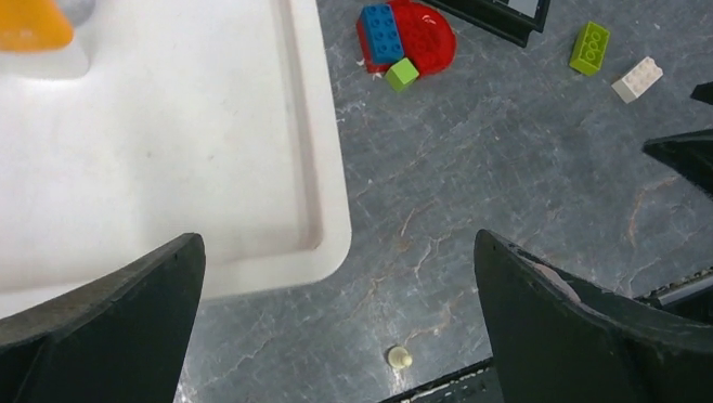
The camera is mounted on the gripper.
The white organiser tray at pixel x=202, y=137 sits 0.231 meters from the camera.
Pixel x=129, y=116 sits 0.224 meters from the camera.
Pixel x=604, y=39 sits 0.605 meters from the camera.
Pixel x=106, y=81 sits 0.224 meters from the camera.
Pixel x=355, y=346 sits 0.466 meters from the camera.
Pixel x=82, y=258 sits 0.207 meters from the camera.
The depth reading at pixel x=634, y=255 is 0.569 meters.
